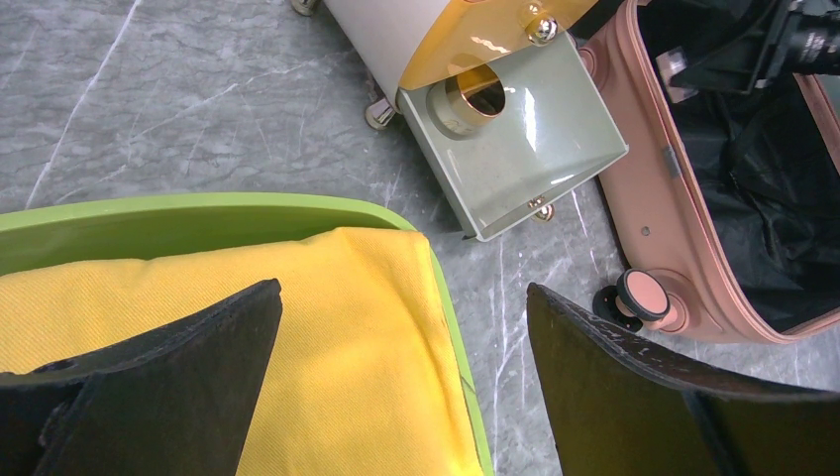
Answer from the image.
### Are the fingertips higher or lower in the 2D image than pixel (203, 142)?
Lower.

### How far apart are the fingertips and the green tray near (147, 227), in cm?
15.9 cm.

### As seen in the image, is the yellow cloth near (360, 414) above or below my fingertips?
Below.

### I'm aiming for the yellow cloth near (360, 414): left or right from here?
Left.

